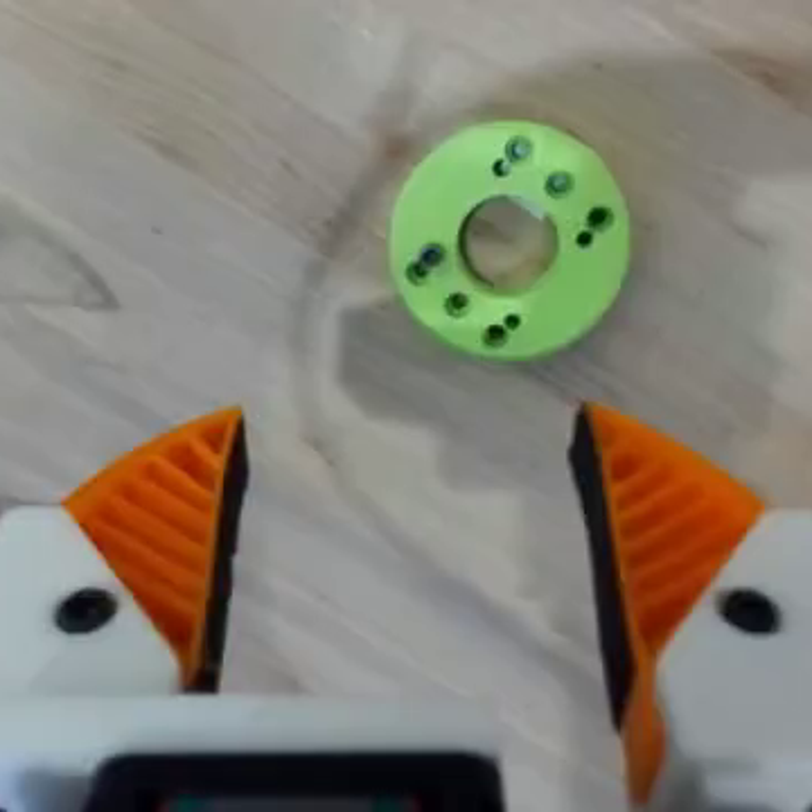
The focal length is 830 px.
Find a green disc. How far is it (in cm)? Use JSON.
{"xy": [508, 159], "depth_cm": 30.1}
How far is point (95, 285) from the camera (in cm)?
35.6
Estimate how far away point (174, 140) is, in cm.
33.4
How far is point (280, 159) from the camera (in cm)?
32.9
